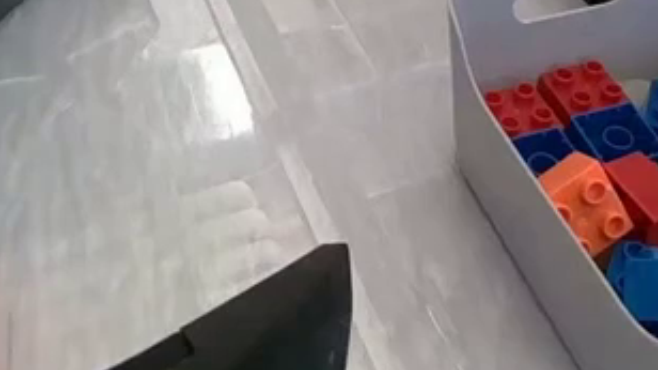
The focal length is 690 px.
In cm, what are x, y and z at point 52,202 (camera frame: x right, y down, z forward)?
(-10.9, 0.7, 30.8)

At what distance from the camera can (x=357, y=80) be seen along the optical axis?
0.349m

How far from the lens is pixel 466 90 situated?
10.11 inches

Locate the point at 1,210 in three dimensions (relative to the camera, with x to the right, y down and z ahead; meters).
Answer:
(-0.128, 0.010, 0.307)

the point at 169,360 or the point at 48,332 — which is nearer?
the point at 169,360

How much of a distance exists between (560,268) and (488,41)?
0.357 feet

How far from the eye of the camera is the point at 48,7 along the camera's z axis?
0.399m

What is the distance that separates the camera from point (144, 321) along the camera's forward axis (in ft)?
0.875

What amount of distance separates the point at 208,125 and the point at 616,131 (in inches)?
7.21

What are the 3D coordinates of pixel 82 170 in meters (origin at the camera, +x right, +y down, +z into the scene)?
(-0.102, -0.007, 0.318)

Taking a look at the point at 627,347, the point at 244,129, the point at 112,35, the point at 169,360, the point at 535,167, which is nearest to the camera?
the point at 169,360

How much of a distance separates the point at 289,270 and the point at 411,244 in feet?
0.606

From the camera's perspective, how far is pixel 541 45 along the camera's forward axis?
0.296 metres

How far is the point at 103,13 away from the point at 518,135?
9.36 inches

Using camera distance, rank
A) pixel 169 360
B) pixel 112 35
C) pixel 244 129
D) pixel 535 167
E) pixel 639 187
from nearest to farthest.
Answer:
pixel 169 360 → pixel 639 187 → pixel 535 167 → pixel 244 129 → pixel 112 35

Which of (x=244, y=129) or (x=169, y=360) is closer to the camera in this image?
(x=169, y=360)

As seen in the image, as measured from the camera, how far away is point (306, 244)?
284 mm

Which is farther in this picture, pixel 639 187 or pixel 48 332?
pixel 48 332

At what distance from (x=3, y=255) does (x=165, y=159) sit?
0.231 ft

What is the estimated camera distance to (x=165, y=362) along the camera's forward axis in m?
0.074

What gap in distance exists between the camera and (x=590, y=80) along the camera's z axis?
0.982ft

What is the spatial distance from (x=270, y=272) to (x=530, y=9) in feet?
0.712

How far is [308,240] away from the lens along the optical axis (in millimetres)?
286
